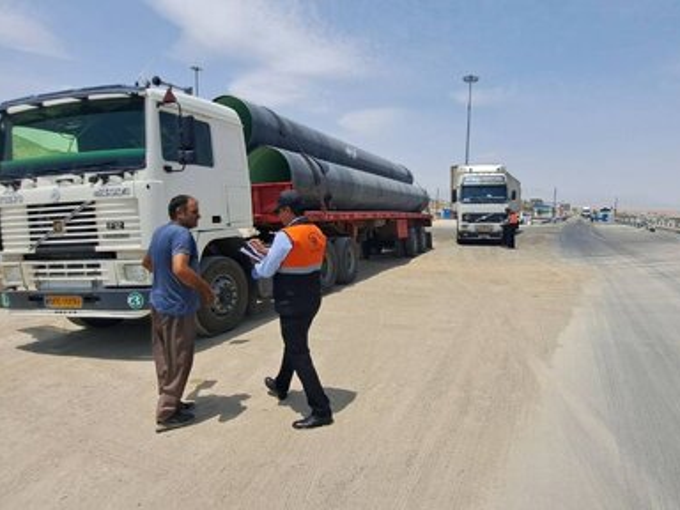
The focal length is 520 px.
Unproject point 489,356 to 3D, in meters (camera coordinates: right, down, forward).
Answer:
(1.66, 1.13, 5.60)

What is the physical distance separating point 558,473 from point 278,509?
1672 mm

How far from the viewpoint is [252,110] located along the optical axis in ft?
30.9

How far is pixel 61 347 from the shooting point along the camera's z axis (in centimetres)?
667

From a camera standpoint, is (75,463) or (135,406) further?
(135,406)

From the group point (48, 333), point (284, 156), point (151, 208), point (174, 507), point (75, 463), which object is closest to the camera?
point (174, 507)

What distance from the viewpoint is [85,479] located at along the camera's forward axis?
3.47 meters

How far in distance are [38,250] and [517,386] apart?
17.9 feet

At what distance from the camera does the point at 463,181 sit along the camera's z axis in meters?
22.2

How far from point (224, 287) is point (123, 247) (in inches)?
55.9

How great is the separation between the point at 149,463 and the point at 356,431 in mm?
1366

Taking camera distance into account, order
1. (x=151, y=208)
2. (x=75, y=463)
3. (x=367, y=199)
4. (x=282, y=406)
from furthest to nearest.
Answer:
(x=367, y=199)
(x=151, y=208)
(x=282, y=406)
(x=75, y=463)

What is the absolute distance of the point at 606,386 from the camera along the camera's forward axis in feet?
14.7

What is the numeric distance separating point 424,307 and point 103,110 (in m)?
5.24

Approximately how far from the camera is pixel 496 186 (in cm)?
2172

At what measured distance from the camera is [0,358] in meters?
6.23

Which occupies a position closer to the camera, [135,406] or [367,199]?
[135,406]

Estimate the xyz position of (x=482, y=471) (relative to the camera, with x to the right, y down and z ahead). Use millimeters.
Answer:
(894, 1355, 3166)

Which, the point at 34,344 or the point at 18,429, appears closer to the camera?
the point at 18,429

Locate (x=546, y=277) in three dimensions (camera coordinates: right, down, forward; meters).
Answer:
(5.02, 0.54, 12.10)

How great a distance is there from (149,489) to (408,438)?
64.9 inches

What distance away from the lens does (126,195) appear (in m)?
6.03

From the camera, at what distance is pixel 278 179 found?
943 centimetres
